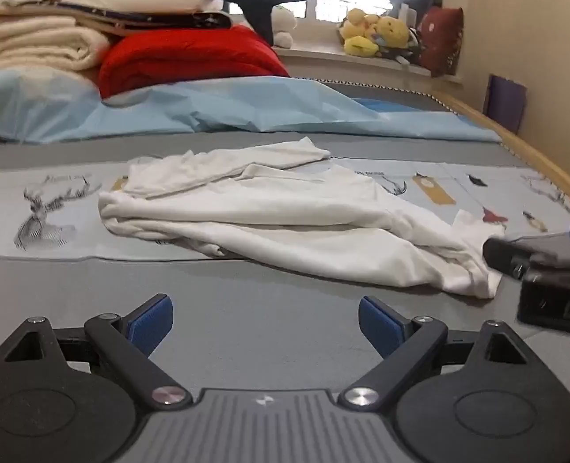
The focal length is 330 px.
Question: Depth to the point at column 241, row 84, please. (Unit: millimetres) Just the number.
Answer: 813

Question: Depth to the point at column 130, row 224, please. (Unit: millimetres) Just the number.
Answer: 449

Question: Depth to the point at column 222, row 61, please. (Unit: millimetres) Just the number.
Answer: 794

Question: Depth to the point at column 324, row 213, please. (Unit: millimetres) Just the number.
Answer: 477

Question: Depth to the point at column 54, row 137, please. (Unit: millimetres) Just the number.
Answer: 724

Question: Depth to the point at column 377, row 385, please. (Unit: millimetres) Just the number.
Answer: 66

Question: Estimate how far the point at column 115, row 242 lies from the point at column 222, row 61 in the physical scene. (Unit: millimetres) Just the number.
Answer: 603

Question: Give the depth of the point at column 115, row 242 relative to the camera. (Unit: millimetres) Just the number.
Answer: 433

